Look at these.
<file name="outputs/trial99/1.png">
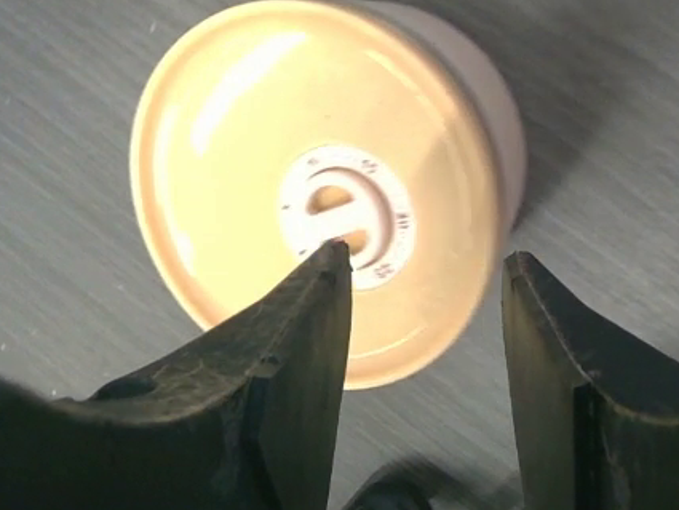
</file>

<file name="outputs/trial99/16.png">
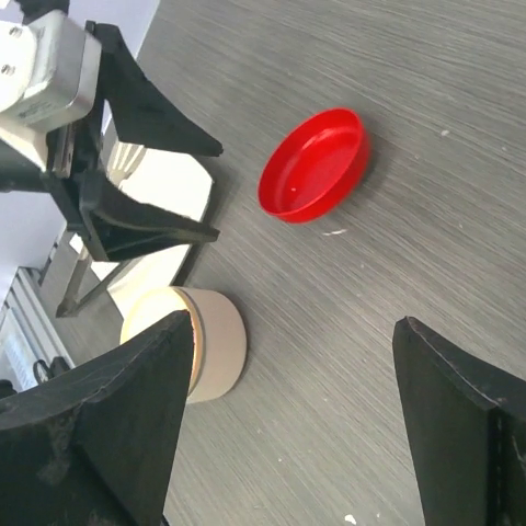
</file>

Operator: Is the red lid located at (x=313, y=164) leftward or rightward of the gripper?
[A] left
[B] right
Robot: B
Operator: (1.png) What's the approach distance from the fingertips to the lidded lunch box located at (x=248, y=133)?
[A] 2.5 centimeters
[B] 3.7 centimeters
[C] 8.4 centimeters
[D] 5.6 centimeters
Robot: D
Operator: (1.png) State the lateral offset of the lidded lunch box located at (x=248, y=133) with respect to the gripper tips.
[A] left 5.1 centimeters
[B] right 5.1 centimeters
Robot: A
